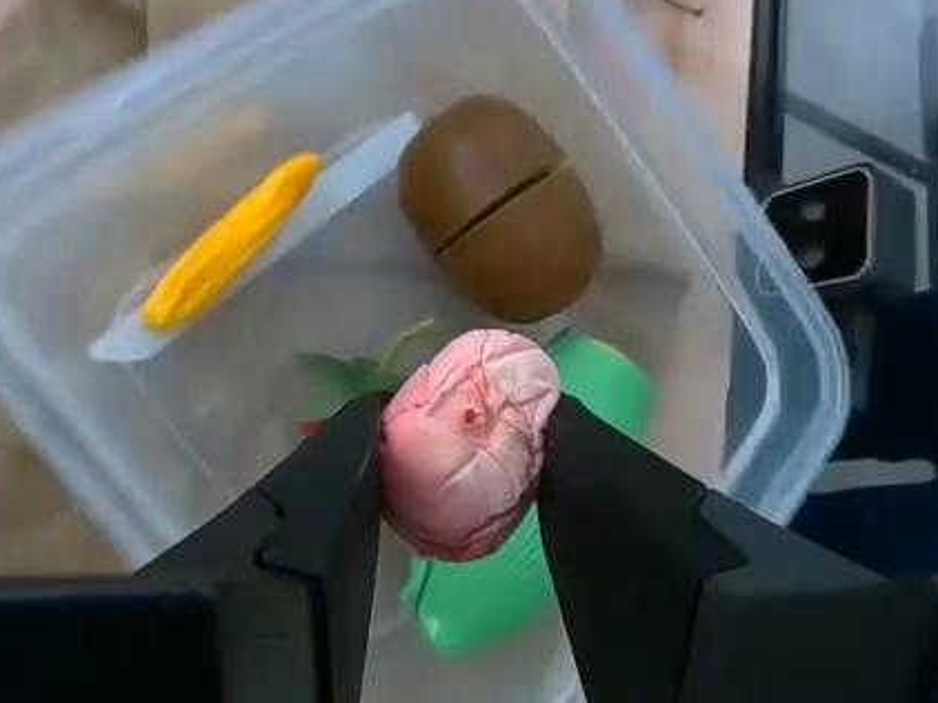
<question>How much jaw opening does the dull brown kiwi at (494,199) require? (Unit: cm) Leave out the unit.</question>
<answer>4.5</answer>
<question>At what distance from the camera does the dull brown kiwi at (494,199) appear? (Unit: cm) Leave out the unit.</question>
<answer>19.3</answer>
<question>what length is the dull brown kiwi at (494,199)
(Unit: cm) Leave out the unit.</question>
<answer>6.4</answer>
